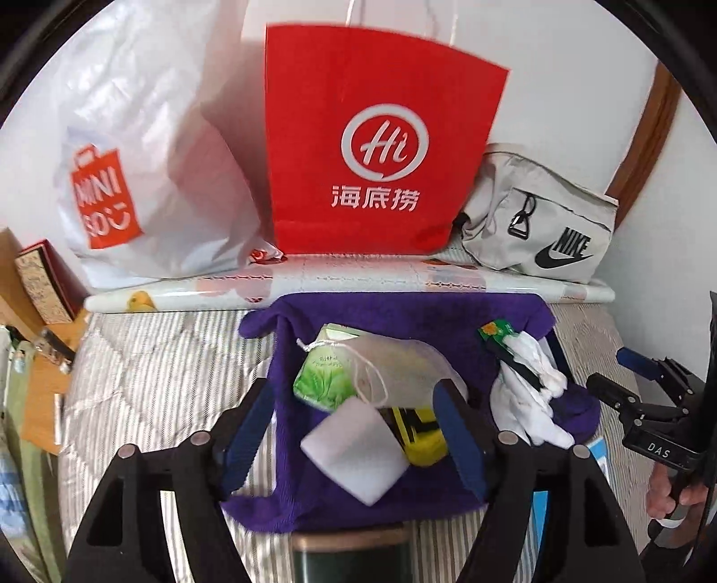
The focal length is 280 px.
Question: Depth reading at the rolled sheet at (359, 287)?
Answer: 27.8 cm

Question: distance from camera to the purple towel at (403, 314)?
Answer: 28.9 cm

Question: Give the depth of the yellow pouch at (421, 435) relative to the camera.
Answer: 18.7 cm

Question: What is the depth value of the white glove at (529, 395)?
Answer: 21.8 cm

